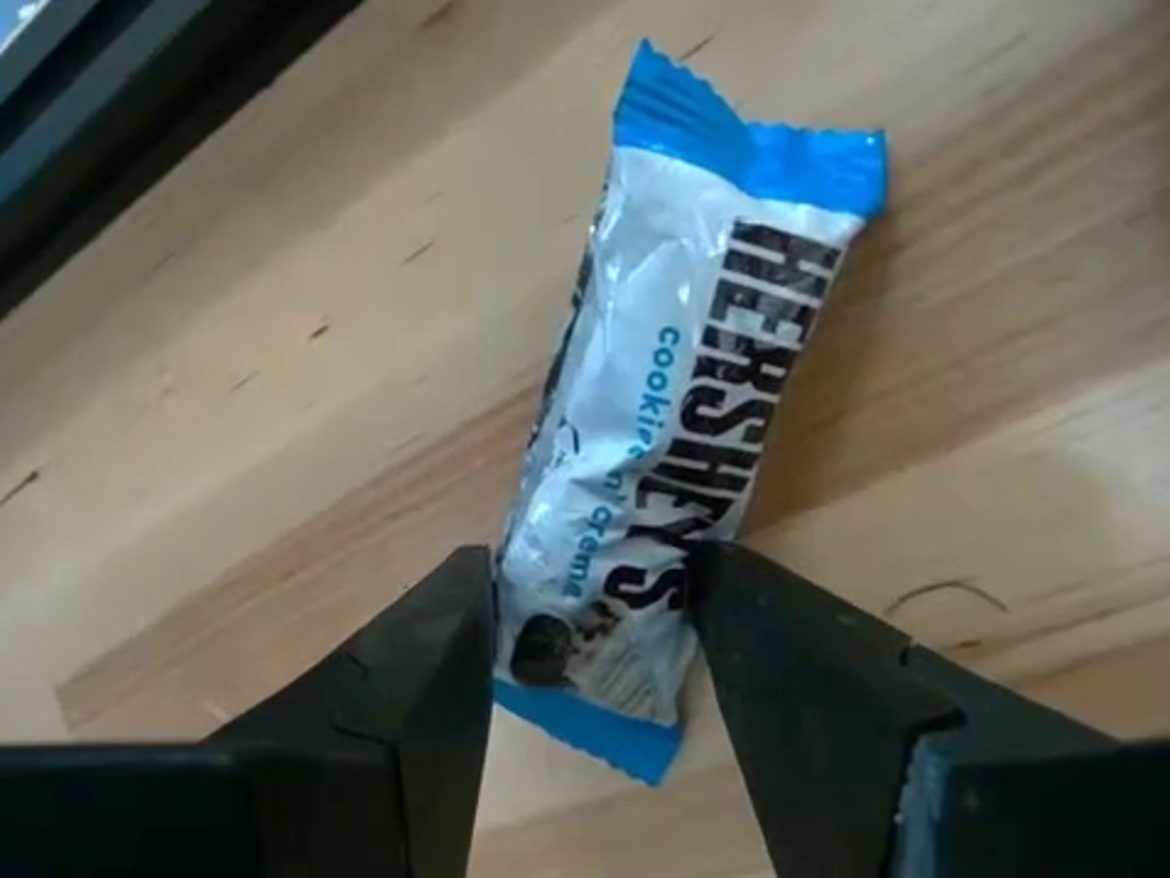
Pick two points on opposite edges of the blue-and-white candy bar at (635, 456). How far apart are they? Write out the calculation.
True size: about 7.8 cm
Opposite edges: (536, 724), (760, 124)
Size in the image = sqrt((760 - 536)^2 + (724 - 124)^2) = 640 px
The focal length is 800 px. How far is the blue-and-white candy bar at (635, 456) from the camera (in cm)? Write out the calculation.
Depth = focal length * true size / size in the image = 800 * 7.8 / 640 = 9.8 cm
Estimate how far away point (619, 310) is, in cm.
8.8
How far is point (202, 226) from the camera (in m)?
0.117
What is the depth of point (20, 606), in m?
0.137
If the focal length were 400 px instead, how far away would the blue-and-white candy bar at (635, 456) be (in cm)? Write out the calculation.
Depth = focal length * true size / size in the image = 400 * 7.8 / 640 = 4.9 cm
